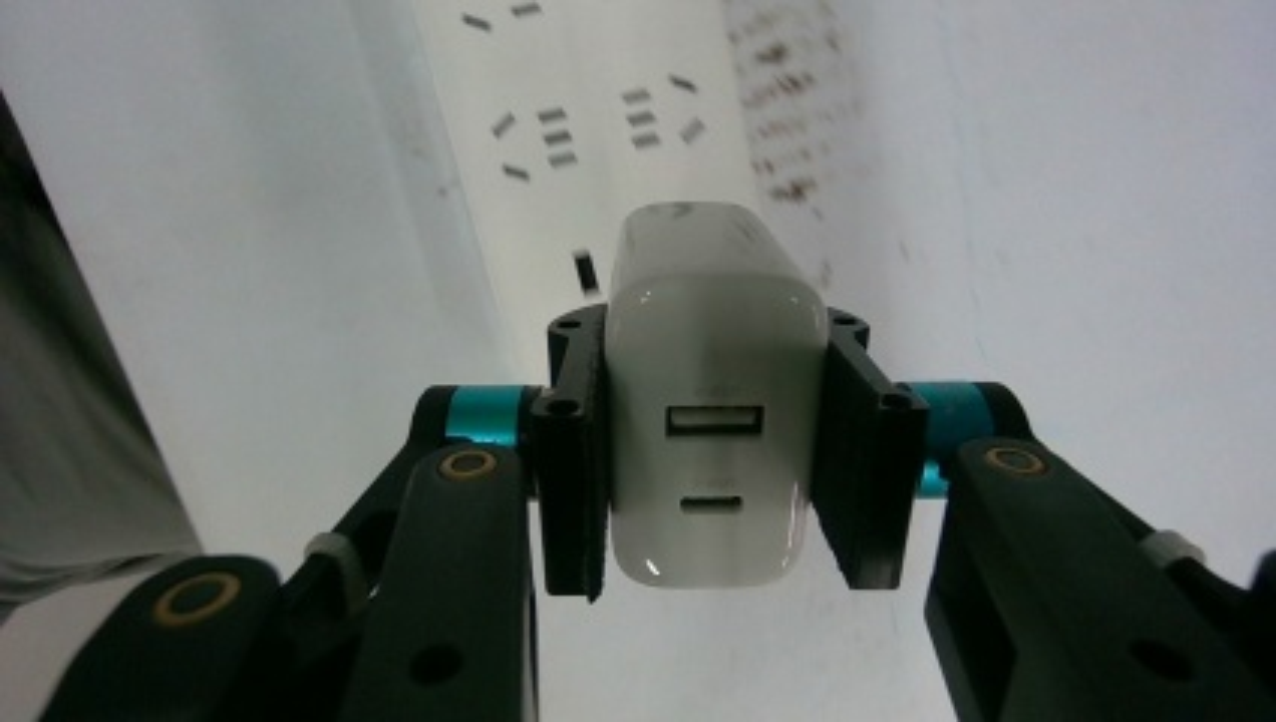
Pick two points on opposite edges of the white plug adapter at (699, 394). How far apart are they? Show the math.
Physical span ~ 3.0 cm
Opposite edges: (612, 394), (820, 394)
Apparent span = 820 - 612 = 208 px
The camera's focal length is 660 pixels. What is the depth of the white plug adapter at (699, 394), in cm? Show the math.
Distance = focal length * physical span / apparent span = 660 * 3.0 / 208 = 9.5 cm
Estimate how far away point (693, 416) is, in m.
0.094
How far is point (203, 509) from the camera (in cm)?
23.8
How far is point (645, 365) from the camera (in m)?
0.092
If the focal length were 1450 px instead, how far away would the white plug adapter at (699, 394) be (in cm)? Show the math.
Distance = focal length * physical span / apparent span = 1450 * 3.0 / 208 = 20.9 cm
